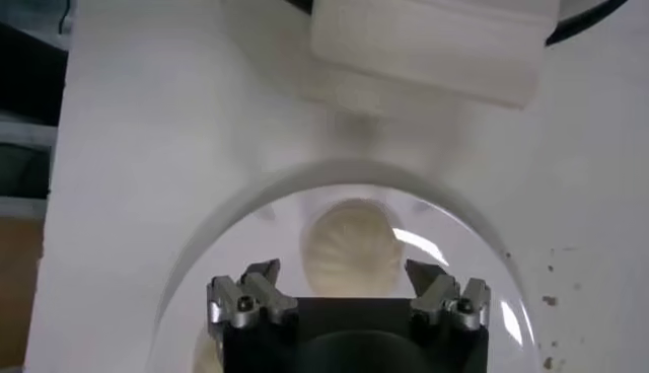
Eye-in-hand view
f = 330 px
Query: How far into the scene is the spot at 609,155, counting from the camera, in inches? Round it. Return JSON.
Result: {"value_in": 13}
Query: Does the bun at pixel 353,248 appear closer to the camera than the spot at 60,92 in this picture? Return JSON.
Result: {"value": true}
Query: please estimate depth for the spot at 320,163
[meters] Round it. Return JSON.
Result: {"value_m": 0.30}
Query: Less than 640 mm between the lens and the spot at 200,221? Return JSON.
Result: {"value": true}
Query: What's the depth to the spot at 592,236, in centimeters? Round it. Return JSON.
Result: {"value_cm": 32}
